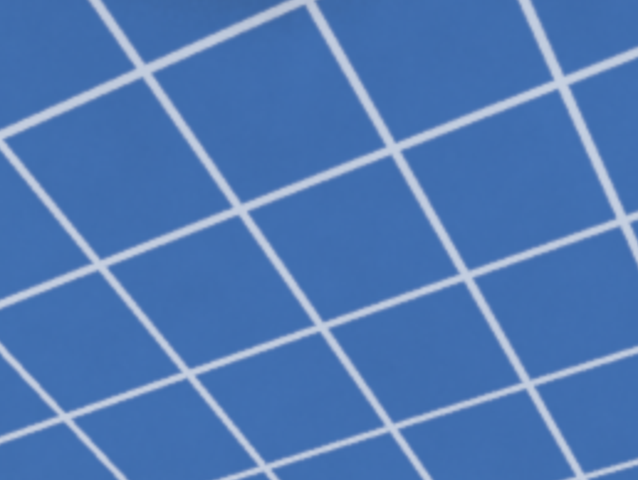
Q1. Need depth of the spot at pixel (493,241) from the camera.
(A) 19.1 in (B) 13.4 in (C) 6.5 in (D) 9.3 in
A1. (D)

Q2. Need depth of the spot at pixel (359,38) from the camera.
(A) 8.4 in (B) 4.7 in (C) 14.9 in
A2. (A)

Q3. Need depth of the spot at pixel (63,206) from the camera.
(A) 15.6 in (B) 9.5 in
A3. (B)

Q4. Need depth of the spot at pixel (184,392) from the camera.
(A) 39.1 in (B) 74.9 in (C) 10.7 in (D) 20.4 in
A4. (C)

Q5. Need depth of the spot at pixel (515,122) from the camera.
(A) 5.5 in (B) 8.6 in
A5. (B)

